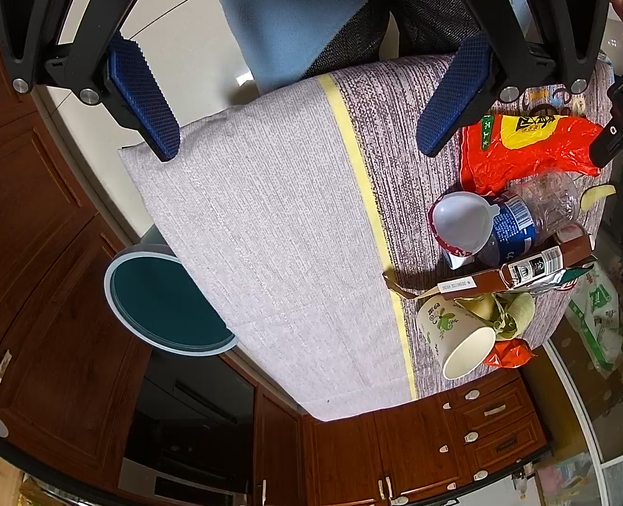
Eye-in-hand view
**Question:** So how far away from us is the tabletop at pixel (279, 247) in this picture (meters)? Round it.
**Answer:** 0.27

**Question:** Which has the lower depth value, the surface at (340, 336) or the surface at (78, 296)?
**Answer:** surface at (340, 336)

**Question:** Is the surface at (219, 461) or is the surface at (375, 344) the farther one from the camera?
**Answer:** surface at (219, 461)

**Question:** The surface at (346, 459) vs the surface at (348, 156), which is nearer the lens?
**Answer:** surface at (348, 156)

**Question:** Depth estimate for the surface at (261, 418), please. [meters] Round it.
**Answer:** 1.12

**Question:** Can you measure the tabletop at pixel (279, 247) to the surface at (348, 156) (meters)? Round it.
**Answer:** 0.11

